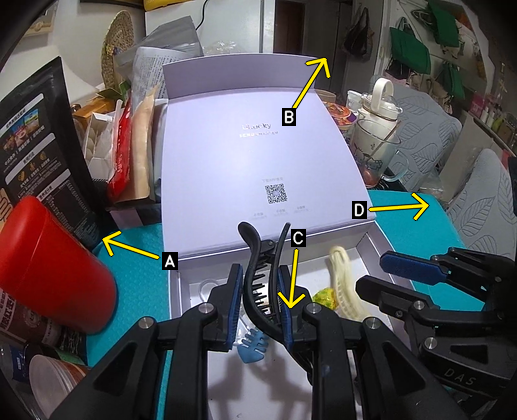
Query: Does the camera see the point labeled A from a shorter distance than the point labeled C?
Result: no
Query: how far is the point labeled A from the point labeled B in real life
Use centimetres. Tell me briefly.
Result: Just about 327.9 centimetres.
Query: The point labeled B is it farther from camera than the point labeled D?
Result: yes
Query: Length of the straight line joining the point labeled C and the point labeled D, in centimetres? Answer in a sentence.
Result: It's about 37.9 centimetres.
